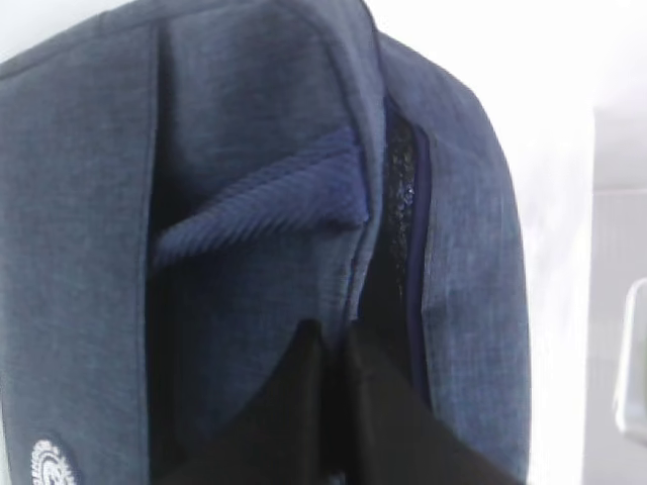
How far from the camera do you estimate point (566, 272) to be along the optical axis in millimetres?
678

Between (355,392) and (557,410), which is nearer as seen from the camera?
(355,392)

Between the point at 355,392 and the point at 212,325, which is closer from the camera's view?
the point at 355,392

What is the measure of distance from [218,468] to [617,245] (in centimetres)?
87.2

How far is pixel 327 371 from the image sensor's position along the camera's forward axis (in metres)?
0.10

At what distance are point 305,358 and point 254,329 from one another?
0.102 ft

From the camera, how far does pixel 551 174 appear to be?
632 millimetres

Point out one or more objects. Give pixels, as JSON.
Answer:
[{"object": "zipper slit", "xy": [386, 293]}]

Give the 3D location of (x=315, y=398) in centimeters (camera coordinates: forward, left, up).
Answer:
(8.5, 0.1, -3.0)

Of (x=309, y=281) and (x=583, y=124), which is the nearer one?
(x=309, y=281)

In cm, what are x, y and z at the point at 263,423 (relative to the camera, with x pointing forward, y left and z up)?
(7.6, 0.9, -3.0)

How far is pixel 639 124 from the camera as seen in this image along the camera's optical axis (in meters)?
0.74

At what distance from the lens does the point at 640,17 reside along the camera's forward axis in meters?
0.52

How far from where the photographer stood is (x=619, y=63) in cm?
60.8

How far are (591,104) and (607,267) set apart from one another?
10.02 inches

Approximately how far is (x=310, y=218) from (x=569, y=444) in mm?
747

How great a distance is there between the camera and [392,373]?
0.302ft

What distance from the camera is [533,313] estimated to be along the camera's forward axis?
0.61 meters
